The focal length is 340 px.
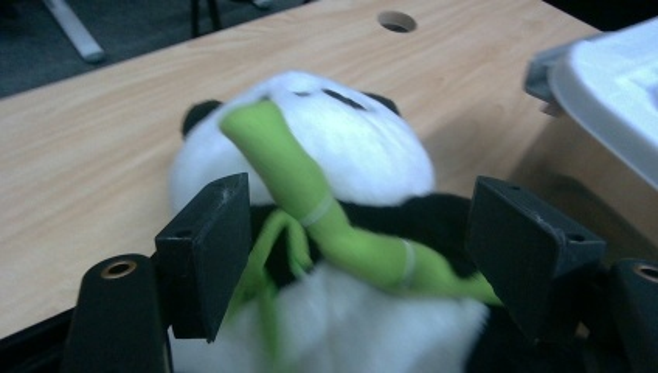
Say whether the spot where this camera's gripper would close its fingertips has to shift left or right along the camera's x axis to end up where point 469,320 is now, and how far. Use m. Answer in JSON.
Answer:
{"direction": "right", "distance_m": 0.037}

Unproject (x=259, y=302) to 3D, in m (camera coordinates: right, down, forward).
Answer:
(-0.020, 0.035, 0.101)

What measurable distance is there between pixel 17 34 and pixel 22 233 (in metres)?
1.506

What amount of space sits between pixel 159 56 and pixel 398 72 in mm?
238

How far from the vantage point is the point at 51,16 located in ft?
4.306

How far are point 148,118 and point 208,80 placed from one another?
0.067m

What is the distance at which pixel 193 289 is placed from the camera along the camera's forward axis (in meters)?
0.067

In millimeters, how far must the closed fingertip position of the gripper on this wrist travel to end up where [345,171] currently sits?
30

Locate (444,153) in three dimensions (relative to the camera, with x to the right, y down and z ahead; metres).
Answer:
(0.102, -0.029, 0.291)

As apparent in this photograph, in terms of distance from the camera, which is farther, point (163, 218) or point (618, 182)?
point (618, 182)

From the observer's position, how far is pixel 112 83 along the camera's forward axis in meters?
0.293

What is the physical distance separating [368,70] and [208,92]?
0.524 ft

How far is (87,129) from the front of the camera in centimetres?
26.1

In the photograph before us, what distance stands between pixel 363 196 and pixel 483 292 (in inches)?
2.29

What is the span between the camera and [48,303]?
188 mm

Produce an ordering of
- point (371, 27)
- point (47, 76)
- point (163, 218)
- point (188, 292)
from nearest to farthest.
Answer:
point (188, 292), point (163, 218), point (371, 27), point (47, 76)

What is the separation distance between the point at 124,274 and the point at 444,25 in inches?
17.87

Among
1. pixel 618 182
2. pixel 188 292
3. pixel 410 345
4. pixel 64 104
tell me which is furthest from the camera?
pixel 618 182

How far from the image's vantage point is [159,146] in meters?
0.260

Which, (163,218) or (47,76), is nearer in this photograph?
(163,218)

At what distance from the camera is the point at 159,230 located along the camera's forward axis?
22.1cm

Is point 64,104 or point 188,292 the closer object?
point 188,292

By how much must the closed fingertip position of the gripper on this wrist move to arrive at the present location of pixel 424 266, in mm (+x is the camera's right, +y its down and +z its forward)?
(22, 20, 1)

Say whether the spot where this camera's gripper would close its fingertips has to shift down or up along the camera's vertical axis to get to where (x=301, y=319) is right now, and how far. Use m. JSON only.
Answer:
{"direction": "down", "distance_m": 0.037}

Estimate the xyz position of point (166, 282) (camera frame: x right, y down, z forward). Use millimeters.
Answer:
(-32, 19, 67)

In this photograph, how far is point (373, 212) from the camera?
0.135 metres

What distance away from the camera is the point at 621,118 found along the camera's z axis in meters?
0.135
